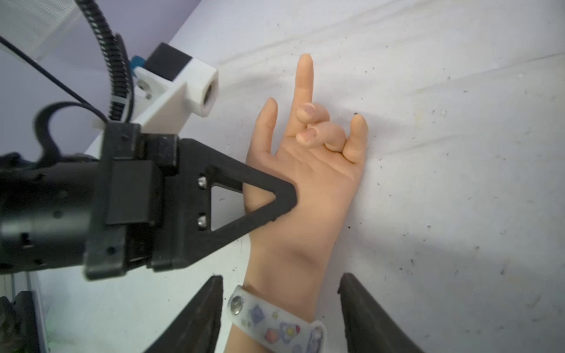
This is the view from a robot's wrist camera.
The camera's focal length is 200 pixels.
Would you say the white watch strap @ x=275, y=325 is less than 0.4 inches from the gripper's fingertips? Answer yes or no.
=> No
